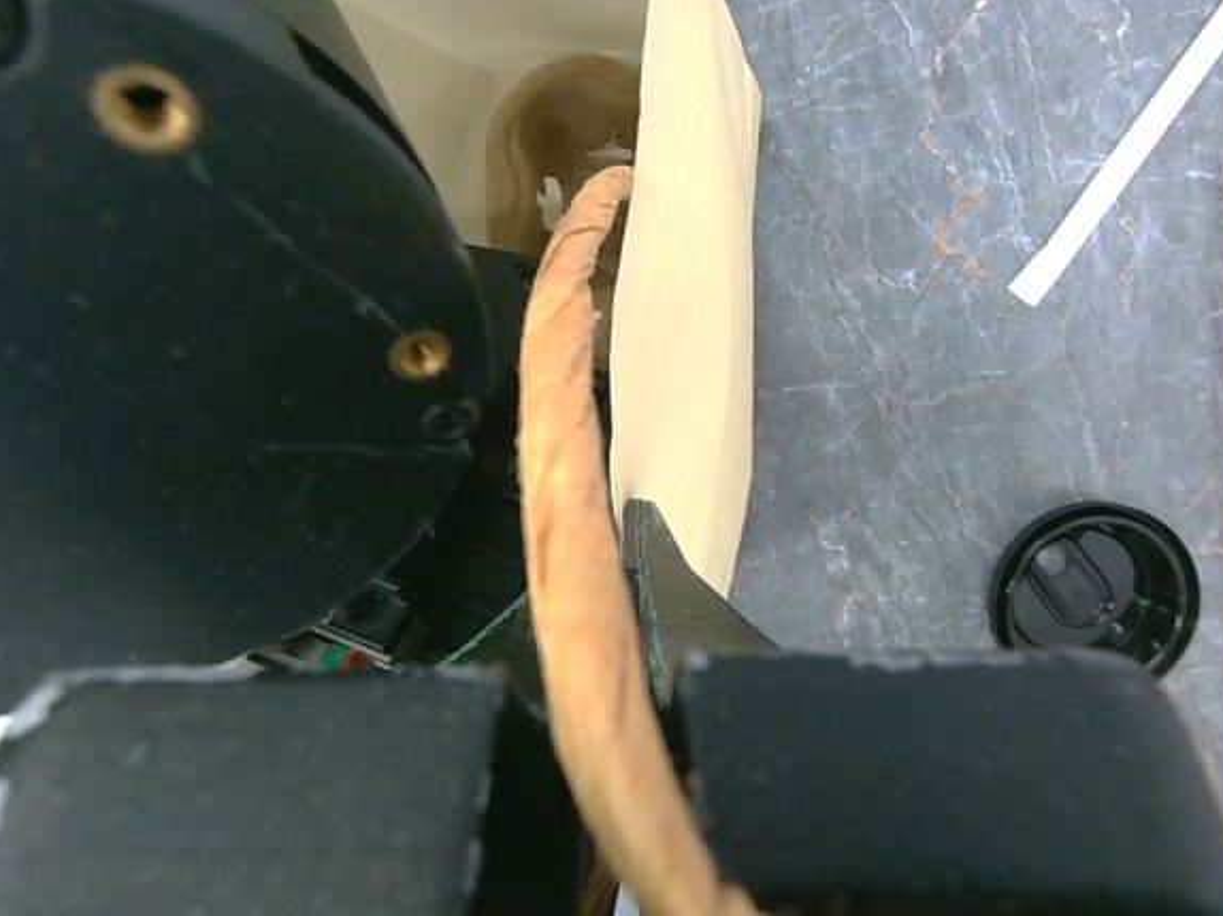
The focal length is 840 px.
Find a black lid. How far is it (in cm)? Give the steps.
Pixel: (1096, 576)
Endpoints: (1000, 564), (1199, 600)
Size in the image = sqrt((1199 - 1000)^2 + (600 - 564)^2) = 202 px
Real size: about 8.8 cm
Depth = focal length * real size / size in the image = 840 * 8.8 / 202 = 36.6 cm
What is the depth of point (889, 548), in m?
0.38
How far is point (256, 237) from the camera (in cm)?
6.5
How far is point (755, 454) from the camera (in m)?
0.39
